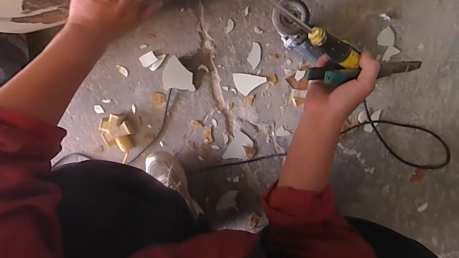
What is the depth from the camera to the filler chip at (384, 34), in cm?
67.5
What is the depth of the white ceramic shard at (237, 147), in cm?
72.9
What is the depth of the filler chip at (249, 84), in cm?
71.2
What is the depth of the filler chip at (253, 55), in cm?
70.5
